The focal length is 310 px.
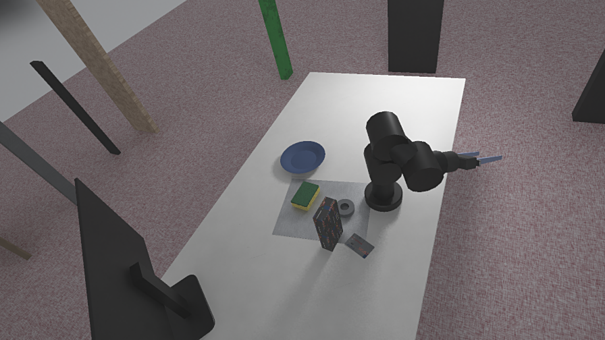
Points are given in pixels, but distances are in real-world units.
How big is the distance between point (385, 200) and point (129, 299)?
2.636 feet

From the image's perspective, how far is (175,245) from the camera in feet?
6.420

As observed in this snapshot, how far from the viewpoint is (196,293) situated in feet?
3.344

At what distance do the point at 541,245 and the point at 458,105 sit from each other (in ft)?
2.637

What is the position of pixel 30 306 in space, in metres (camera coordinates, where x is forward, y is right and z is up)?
(1.871, -1.638, -0.822)

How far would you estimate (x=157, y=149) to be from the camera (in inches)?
106.84

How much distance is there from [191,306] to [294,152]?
724 millimetres

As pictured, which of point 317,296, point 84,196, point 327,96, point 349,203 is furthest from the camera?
point 327,96

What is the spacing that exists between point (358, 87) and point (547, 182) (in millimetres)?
1179

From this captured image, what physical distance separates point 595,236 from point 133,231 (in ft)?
6.571

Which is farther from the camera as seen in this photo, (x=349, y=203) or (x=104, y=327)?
(x=349, y=203)

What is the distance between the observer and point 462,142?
6.717 feet

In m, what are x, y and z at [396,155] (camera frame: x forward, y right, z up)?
(0.886, 0.268, 0.041)

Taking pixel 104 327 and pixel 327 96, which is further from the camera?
pixel 327 96

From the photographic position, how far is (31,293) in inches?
76.26

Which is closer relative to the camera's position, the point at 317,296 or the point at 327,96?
the point at 317,296

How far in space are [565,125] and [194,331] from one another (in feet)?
7.788

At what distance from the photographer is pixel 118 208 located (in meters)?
2.299

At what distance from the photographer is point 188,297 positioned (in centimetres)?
101.5

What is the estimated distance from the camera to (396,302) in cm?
88.4

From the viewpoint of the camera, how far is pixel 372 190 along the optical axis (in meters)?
1.099

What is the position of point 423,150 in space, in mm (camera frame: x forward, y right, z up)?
(871, 339, 54)

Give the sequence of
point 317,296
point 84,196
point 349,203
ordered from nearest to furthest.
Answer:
point 84,196 → point 317,296 → point 349,203
